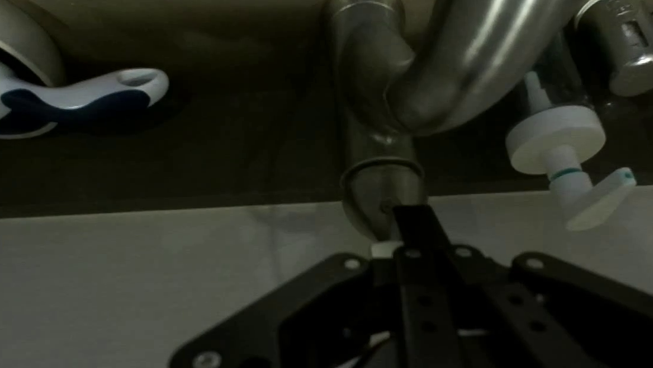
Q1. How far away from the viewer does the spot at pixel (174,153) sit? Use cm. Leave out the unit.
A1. 36.8

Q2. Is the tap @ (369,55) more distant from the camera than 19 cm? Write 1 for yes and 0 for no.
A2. 1

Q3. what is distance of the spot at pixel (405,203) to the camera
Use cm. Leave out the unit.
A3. 22.7

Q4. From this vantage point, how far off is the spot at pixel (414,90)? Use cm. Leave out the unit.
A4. 14.2

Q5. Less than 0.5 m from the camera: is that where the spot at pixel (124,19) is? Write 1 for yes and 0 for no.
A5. 1

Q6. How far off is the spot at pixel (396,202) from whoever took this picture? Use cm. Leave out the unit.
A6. 22.7

